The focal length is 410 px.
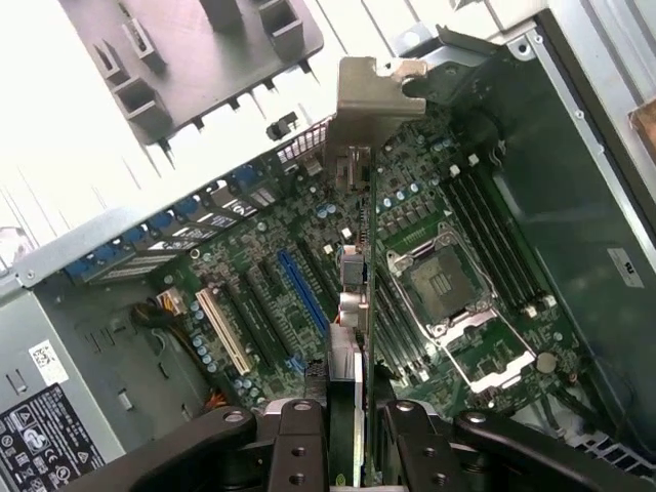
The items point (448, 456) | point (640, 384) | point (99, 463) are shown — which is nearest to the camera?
point (448, 456)

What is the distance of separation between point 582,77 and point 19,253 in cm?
36.1

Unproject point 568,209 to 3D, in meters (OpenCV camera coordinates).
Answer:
(0.179, -0.030, 0.297)

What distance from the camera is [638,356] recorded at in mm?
306

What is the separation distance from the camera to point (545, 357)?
0.375 metres

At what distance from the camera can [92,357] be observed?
0.250 metres

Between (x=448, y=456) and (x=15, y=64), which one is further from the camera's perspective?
(x=15, y=64)

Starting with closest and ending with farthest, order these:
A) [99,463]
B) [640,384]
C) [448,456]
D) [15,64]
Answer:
[448,456]
[99,463]
[640,384]
[15,64]

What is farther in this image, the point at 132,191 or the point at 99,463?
the point at 132,191

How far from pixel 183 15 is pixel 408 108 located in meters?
0.376

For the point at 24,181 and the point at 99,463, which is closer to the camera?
the point at 99,463

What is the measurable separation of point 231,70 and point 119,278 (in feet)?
0.733

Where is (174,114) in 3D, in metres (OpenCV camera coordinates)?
(-0.148, -0.133, 0.391)

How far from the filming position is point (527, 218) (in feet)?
1.198

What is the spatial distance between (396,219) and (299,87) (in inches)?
6.38

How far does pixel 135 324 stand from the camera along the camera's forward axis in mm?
316

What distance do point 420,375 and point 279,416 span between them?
0.296 m

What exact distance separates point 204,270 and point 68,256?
0.154 meters

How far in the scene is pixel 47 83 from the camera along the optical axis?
39.5cm

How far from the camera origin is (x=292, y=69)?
398 millimetres

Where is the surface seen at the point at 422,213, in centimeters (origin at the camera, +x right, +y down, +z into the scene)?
(8.9, -3.4, 37.5)

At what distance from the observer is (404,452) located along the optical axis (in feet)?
0.275

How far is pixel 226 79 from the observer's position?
0.392 meters
